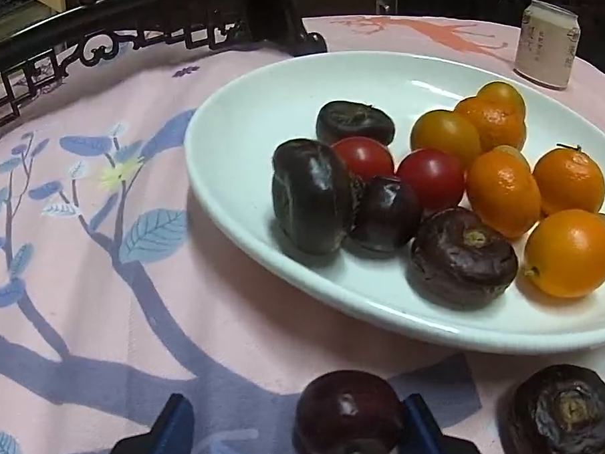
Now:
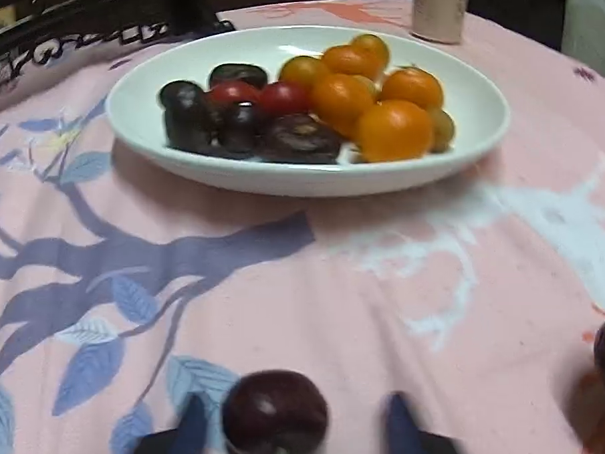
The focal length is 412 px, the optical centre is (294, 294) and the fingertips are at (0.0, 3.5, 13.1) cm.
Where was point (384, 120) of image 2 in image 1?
[566, 238]
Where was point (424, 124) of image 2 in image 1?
out of view
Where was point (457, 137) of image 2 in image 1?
out of view
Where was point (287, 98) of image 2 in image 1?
[439, 179]
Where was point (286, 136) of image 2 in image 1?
[455, 251]
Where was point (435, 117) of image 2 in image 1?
out of view
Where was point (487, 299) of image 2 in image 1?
out of view
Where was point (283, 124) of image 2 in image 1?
[447, 227]
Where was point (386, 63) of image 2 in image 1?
[524, 124]
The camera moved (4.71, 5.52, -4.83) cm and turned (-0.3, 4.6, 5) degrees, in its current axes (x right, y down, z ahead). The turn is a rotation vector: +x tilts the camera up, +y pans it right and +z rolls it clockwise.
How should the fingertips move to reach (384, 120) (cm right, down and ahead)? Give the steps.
Same point in image 1: (566, 238)
Lens distortion: too large to triangulate
Estimated depth ≈ 18.2 cm
Right of the camera ≈ 4.4 cm
Down from the camera ≈ -8.4 cm
Offset = (right, down, depth) − fingertips = (4.4, -8.4, 18.2) − (0.0, 3.5, 13.1) = (4.4, -11.9, 5.1) cm
Would closing now pinch that exact spot? no
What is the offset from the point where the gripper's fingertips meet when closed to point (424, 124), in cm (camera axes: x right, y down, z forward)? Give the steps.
Same point in image 1: out of view, so can't triangulate
Estimated depth ≈ 18.5 cm
Right of the camera ≈ 6.5 cm
Down from the camera ≈ -8.5 cm
Offset = (right, down, depth) − fingertips = (6.5, -8.5, 18.5) − (0.0, 3.5, 13.1) = (6.5, -12.0, 5.4) cm
Would closing now pinch that exact spot? no
